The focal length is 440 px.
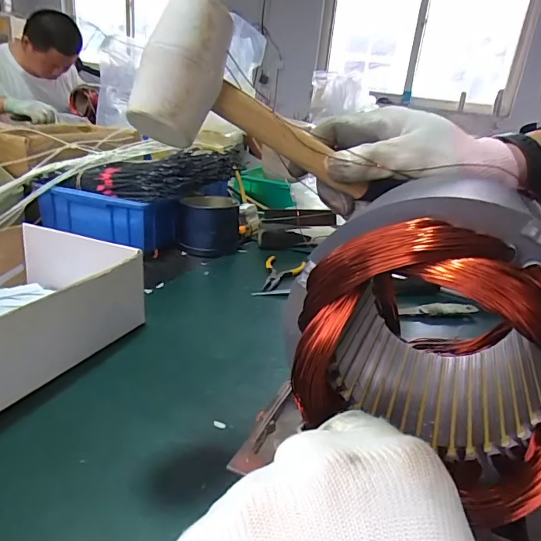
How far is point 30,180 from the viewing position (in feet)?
2.241

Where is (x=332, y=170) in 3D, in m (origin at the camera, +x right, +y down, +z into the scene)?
(0.042, -0.068, 0.296)

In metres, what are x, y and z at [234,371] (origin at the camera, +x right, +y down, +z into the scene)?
(-0.033, 0.093, 0.404)

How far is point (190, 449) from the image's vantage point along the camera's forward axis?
1.023 feet

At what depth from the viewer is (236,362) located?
0.418 m

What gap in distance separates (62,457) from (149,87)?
0.244 meters

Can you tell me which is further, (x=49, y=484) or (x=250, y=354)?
(x=250, y=354)

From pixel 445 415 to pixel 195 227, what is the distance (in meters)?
0.536

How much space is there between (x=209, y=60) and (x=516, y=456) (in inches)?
9.93

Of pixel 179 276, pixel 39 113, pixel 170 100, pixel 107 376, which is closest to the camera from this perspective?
pixel 170 100

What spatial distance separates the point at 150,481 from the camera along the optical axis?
0.935ft

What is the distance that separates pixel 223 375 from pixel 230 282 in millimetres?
214

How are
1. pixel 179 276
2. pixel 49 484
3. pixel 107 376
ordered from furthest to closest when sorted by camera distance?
pixel 179 276, pixel 107 376, pixel 49 484

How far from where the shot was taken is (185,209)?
2.194 ft

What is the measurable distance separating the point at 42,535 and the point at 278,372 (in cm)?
21.8

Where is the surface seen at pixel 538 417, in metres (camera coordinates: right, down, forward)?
(0.123, 0.067, 0.198)

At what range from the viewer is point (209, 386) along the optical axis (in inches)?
14.84

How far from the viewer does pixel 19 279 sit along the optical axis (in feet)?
1.663

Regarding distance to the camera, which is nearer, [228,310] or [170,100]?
[170,100]

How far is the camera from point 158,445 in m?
0.315

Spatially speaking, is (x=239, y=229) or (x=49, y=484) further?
(x=239, y=229)

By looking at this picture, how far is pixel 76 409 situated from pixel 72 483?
0.223ft

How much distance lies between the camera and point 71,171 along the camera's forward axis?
0.684 m
